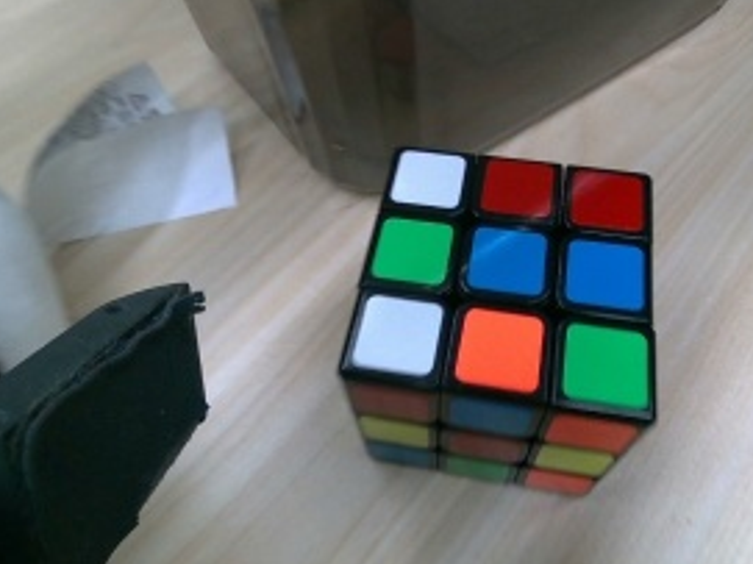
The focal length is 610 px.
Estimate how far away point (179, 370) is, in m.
0.09
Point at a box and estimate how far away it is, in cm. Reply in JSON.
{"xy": [462, 37], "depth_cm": 15.6}
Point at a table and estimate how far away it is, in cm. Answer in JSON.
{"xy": [751, 193], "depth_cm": 19.9}
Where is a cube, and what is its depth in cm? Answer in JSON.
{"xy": [504, 318], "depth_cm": 11.1}
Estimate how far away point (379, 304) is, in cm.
11.3
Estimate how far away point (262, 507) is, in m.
0.15
